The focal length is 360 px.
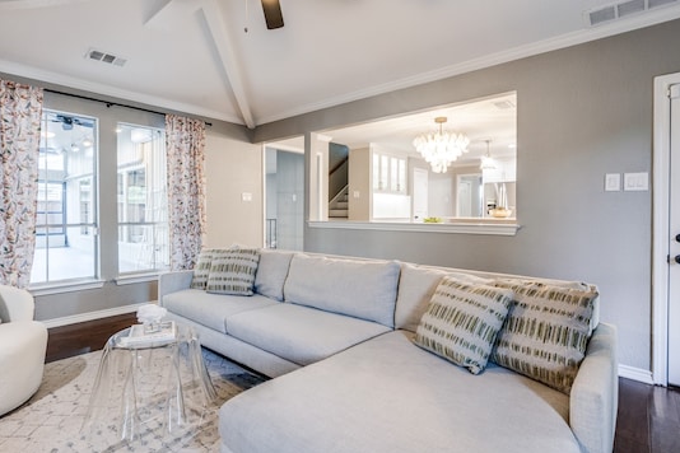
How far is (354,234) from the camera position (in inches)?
178

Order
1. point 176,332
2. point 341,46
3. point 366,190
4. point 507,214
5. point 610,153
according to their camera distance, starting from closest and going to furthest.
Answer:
point 176,332 < point 610,153 < point 341,46 < point 507,214 < point 366,190

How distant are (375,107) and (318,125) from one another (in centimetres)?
90

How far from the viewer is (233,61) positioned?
12.8 feet

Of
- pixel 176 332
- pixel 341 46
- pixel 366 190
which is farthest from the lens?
pixel 366 190

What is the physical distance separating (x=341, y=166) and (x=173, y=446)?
725 cm

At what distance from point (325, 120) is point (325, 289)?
2759mm

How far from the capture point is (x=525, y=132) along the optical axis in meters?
3.17

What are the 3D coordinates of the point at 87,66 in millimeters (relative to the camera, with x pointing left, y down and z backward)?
(2613, -1654, -3508)

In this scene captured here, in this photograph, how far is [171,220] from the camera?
14.8ft

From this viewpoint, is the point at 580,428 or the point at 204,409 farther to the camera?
the point at 204,409

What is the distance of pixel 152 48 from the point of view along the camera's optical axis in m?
3.42

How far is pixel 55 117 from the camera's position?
3.78 metres

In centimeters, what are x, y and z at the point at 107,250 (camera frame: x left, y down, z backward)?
(273, 27, -409)

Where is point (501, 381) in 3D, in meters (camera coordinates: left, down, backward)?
(-0.68, 0.65, -1.59)

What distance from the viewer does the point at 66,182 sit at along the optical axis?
3878mm

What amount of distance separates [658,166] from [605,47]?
0.98m

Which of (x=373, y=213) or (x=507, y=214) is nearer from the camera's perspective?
(x=507, y=214)

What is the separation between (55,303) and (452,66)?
4.78 m

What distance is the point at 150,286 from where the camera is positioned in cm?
451

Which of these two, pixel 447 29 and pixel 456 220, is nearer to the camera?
pixel 447 29

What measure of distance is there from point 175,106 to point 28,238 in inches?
90.4

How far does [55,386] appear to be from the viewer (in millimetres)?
2408
